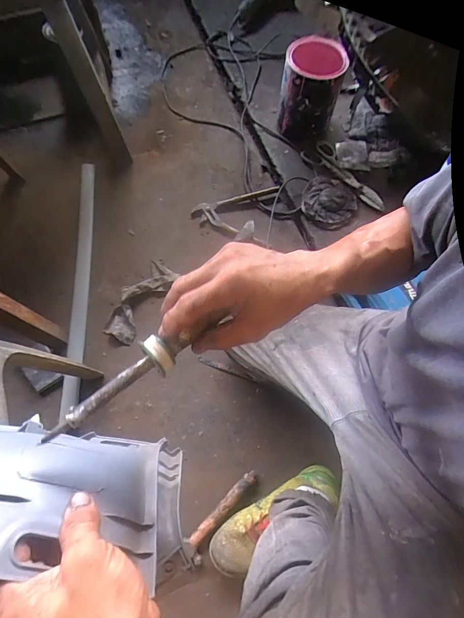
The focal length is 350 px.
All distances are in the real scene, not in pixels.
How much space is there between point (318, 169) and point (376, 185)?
161 millimetres

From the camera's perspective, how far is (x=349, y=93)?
1.058 meters

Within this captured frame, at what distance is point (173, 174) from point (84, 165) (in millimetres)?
252

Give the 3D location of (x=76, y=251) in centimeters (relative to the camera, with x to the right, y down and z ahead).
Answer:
(-46.6, -17.3, 104.6)

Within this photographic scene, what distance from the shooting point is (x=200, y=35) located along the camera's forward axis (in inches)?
44.75

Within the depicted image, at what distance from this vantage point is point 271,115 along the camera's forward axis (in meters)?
1.042

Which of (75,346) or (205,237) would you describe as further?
(205,237)

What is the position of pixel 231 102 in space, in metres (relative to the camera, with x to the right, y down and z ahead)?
(-0.001, -0.649, 1.100)

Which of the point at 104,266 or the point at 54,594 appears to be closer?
the point at 54,594

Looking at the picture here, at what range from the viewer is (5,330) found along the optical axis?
0.706 metres

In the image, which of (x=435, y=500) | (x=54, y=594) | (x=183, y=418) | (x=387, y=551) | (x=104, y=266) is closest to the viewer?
(x=54, y=594)

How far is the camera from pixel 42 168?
99.0 cm

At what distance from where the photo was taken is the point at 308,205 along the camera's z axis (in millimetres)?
930

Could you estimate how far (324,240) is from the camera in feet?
2.964

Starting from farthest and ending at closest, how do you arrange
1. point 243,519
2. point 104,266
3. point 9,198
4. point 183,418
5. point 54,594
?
point 9,198, point 104,266, point 183,418, point 243,519, point 54,594

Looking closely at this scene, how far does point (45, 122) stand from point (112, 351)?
760 mm

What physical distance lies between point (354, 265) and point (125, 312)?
628mm

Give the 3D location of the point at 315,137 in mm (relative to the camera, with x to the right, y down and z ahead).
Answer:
(236, -484, 988)

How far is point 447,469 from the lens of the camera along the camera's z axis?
1.030 feet

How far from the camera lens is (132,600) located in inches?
7.99

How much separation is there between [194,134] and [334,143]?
418 millimetres

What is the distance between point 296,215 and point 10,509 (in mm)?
863

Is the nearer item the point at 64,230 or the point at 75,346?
the point at 75,346
